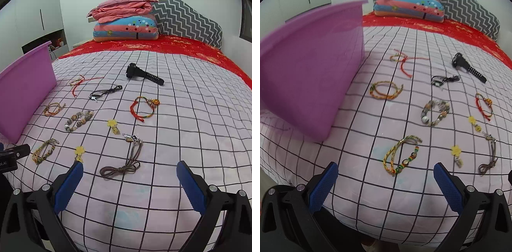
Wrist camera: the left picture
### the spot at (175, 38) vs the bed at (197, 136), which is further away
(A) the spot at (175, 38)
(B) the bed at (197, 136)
(A)

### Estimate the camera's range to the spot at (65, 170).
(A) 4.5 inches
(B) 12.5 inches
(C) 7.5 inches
(C)

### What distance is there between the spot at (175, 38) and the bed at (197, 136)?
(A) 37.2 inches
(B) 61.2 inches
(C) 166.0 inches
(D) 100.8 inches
(B)

